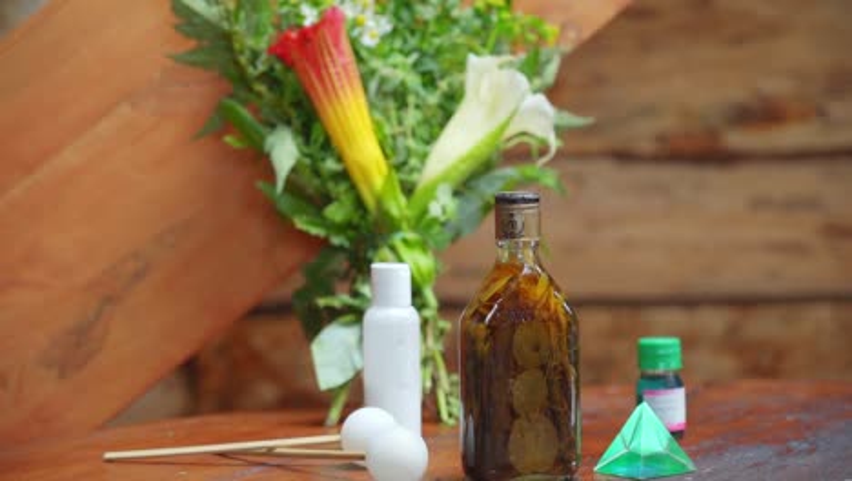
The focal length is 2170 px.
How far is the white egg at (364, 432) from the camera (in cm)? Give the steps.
Opposite edges: (342, 448), (385, 410)
Actual span ≈ 4.8 cm
Span in pixels = √((385 - 342)² + (448 - 410)²) = 57 px
Distance from the camera = focal length × actual span / span in pixels = 2170 × 4.8 / 57 = 182.7 cm
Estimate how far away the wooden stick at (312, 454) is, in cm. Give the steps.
Opposite edges: (245, 452), (365, 457)
Actual span ≈ 10.2 cm
Span in pixels = √((365 - 245)² + (457 - 452)²) = 120 px
Distance from the camera = focal length × actual span / span in pixels = 2170 × 10.2 / 120 = 184.4 cm
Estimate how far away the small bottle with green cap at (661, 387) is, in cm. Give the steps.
Opposite edges: (673, 336), (677, 439)
Actual span ≈ 9.2 cm
Span in pixels = √((677 - 673)² + (439 - 336)²) = 103 px
Distance from the camera = focal length × actual span / span in pixels = 2170 × 9.2 / 103 = 193.8 cm
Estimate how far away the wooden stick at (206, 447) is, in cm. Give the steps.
Opposite edges: (101, 457), (340, 438)
Actual span ≈ 20.6 cm
Span in pixels = √((340 - 101)² + (457 - 438)²) = 240 px
Distance from the camera = focal length × actual span / span in pixels = 2170 × 20.6 / 240 = 186.3 cm
